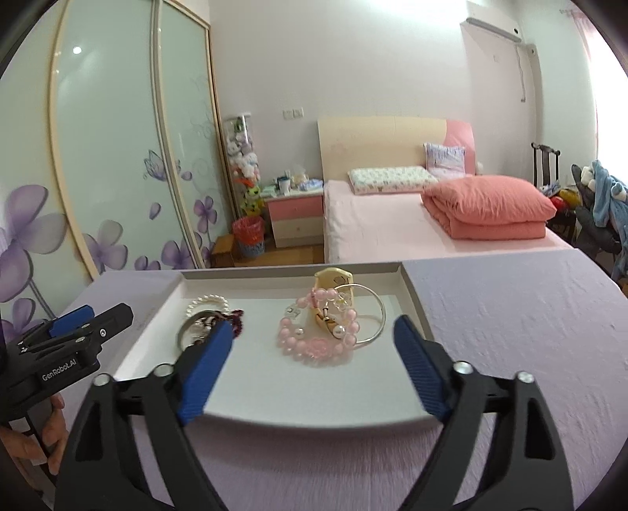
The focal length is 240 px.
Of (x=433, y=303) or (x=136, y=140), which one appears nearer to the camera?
(x=433, y=303)

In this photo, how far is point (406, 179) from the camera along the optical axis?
1629 millimetres

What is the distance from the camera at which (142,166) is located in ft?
3.301

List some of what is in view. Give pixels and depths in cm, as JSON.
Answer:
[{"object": "bed", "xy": [393, 220], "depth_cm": 125.7}]

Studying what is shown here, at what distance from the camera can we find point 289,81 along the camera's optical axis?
1.699 meters

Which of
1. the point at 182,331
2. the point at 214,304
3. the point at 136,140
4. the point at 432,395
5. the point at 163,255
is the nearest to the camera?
the point at 432,395

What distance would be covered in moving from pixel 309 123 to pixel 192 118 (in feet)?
3.254

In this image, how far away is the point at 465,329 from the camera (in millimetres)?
223

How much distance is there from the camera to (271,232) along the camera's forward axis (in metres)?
2.136

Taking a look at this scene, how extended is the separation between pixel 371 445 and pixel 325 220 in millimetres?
1410

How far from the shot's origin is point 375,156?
75.92 inches

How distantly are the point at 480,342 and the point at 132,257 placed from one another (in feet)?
4.293

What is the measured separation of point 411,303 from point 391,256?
2.400 ft

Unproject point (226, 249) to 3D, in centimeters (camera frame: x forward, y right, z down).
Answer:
(169.9, -63.8, -4.6)

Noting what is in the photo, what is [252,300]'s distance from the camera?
313mm

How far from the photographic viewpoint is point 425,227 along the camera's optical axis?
1.143 metres

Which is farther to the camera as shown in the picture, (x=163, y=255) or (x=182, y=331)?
(x=163, y=255)

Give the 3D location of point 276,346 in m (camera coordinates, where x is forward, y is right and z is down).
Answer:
(0.243, -0.040, 0.097)
